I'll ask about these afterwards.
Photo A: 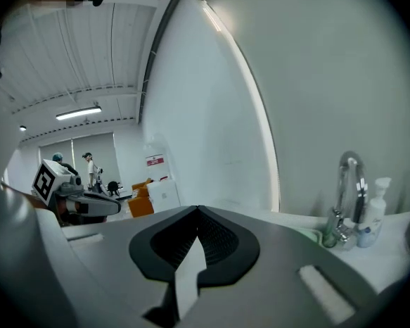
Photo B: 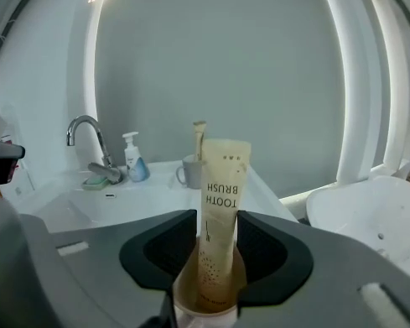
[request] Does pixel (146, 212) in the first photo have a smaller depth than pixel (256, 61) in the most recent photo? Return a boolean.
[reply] False
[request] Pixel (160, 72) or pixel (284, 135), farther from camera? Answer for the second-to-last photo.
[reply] pixel (160, 72)
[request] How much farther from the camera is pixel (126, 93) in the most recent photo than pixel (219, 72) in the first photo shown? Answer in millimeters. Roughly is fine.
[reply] 135
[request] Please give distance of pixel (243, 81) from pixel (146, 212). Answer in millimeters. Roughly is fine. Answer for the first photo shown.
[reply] 2268
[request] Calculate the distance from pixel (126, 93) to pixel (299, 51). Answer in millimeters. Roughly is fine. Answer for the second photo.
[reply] 930
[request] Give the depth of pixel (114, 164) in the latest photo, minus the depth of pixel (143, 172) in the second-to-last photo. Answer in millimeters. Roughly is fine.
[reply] -3373
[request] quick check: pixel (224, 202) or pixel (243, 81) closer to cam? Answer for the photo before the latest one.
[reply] pixel (243, 81)
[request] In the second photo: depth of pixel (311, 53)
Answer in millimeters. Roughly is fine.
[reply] 397
